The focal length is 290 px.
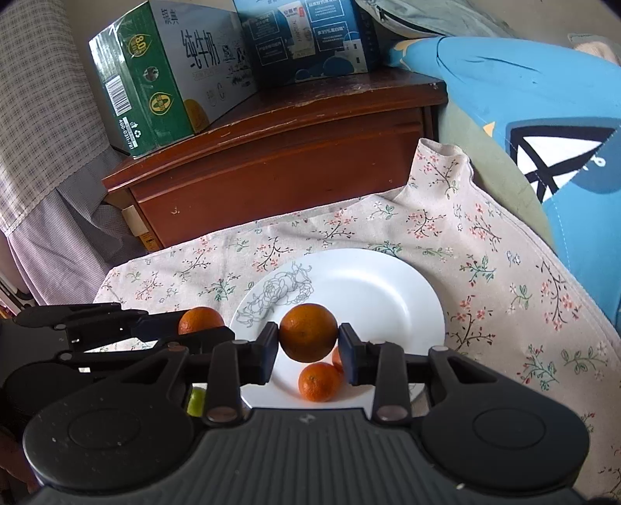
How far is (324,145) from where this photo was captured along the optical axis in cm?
34.7

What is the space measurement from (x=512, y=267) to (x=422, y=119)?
22.0 centimetres

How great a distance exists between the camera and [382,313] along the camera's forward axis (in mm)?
266

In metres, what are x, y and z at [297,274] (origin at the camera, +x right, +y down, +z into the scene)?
(-0.009, 0.016, 0.324)

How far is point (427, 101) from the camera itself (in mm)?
291

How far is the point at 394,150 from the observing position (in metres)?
0.351

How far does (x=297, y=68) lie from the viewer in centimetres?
47.0

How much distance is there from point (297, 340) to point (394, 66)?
0.502 m

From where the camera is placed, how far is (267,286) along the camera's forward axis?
319mm

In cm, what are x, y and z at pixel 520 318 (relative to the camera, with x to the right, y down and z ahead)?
(19.5, 5.3, 20.7)

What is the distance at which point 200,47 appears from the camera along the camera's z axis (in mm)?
310

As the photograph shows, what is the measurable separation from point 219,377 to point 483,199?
259 millimetres

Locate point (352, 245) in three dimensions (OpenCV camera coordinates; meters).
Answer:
(0.056, -0.018, 0.343)

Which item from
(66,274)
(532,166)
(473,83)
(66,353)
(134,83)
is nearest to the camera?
(66,353)

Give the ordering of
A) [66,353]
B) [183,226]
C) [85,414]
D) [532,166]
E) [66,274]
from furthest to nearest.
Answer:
[66,274]
[183,226]
[532,166]
[66,353]
[85,414]

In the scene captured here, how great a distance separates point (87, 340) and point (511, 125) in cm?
35.2

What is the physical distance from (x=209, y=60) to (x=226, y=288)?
0.339 metres

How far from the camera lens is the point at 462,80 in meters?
0.226

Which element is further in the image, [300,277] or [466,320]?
[300,277]

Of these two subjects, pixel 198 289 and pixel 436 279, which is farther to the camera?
pixel 198 289

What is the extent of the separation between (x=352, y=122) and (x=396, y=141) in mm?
64

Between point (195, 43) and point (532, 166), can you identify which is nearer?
point (532, 166)

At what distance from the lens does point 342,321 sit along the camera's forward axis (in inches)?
10.73
